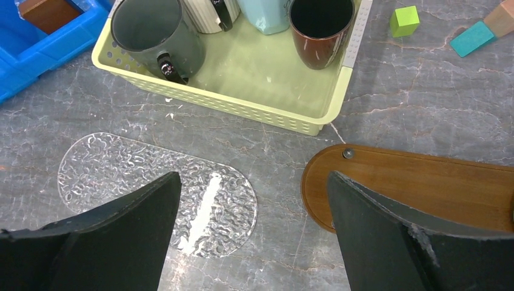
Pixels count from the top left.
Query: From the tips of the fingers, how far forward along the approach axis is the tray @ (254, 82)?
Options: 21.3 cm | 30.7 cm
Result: 21.3 cm
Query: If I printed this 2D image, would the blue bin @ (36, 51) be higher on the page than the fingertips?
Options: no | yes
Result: yes
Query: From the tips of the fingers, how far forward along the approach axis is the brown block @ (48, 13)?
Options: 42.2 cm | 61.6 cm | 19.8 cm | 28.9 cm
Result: 28.9 cm
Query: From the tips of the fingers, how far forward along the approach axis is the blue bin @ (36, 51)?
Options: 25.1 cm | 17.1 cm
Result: 25.1 cm
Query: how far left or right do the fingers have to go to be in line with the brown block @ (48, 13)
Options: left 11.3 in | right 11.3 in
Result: left 11.3 in
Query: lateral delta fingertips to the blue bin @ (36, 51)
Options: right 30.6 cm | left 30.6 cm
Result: left 30.6 cm
